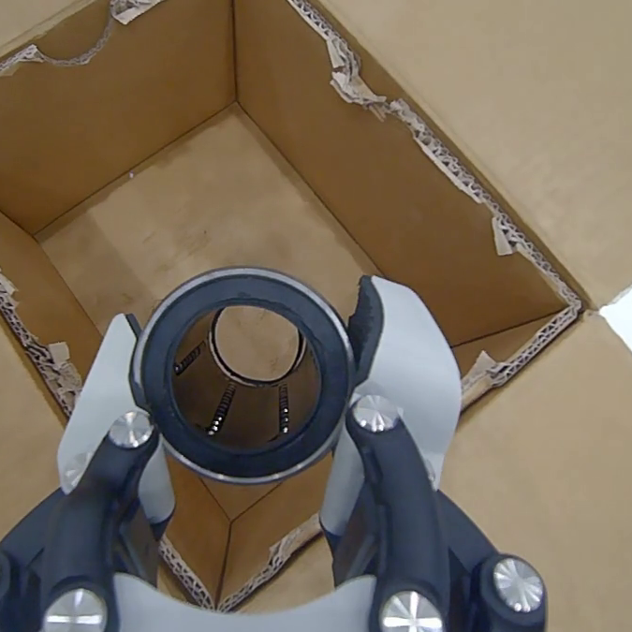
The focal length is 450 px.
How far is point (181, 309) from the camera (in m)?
0.097
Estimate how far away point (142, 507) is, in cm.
8.5
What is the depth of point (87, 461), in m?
0.085
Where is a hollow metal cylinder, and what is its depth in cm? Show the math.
Location: (244, 449)
Opposite edges: (189, 280), (306, 467)
Span in pixels = sqrt((306 - 189)**2 + (467 - 280)**2) = 221 px
True span ~ 4.7 cm
Distance = focal length * true span / span in pixels = 450 * 4.7 / 221 = 9.6 cm
